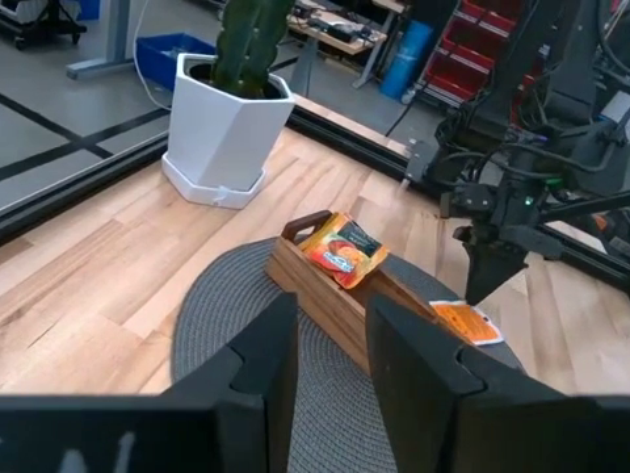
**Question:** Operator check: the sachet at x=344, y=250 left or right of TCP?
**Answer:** right

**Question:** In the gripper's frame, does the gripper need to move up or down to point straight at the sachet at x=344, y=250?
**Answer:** down

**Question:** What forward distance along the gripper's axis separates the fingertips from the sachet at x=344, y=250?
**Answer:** 0.295 meters

